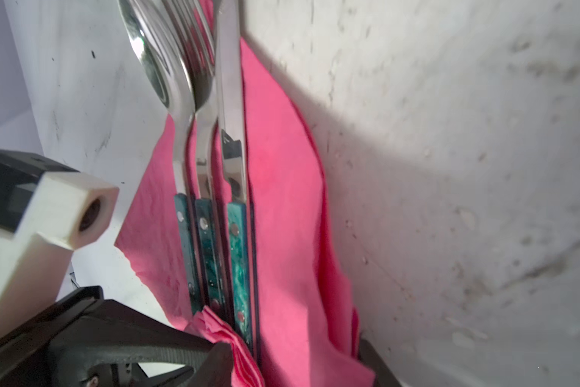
Question: which way sideways does the fork at (201, 35) need to go in the picture to line up with the gripper?
Answer: right

Question: Is the claw currently positioned left of the knife at (231, 86)?
Answer: No

Question: Considering only vertical motion in the image, which direction moves the gripper away from the knife at (231, 86)?
Answer: down

